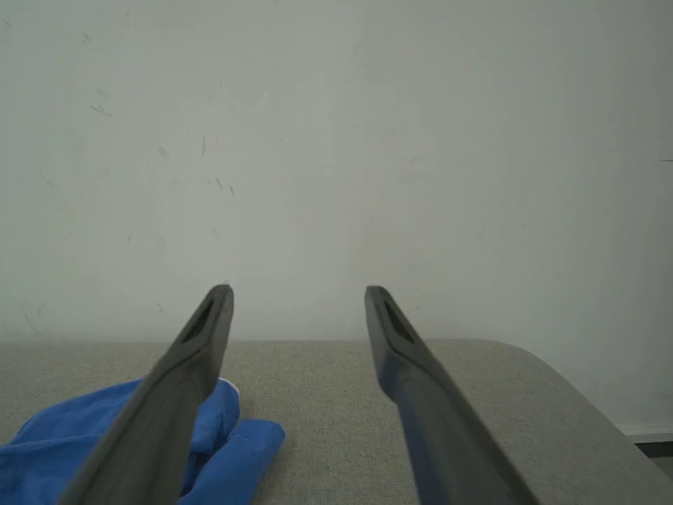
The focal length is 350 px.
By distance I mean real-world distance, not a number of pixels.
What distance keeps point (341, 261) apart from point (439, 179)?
0.194 meters

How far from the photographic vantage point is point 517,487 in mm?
54

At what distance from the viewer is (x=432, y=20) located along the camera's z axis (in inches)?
18.24

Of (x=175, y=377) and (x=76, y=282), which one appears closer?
(x=175, y=377)

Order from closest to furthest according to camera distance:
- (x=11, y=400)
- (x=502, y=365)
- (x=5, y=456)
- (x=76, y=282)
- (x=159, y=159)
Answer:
(x=5, y=456) → (x=11, y=400) → (x=502, y=365) → (x=159, y=159) → (x=76, y=282)

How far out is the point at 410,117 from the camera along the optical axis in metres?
0.501

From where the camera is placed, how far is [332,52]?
0.465 metres

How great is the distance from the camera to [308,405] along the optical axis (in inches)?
13.59

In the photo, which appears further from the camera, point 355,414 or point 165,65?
point 165,65

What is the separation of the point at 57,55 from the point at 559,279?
826 mm

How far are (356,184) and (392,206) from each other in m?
0.065

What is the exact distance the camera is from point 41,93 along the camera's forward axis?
438 mm

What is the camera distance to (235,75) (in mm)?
461

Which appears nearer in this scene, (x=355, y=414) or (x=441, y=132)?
(x=355, y=414)

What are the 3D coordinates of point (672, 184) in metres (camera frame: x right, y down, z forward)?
(0.506, -0.102, 0.549)

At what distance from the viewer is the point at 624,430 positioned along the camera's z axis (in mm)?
683

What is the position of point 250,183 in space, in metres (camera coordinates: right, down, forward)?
(-0.130, -0.104, 0.511)

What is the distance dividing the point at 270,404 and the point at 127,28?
508mm

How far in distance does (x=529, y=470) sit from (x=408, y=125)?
42.1 centimetres

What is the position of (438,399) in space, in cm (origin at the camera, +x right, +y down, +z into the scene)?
(1.9, 2.8, 6.8)

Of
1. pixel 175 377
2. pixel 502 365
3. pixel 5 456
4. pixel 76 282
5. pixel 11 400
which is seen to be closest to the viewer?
pixel 175 377

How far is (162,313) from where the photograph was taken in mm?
580

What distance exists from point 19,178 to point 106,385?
37.6 centimetres
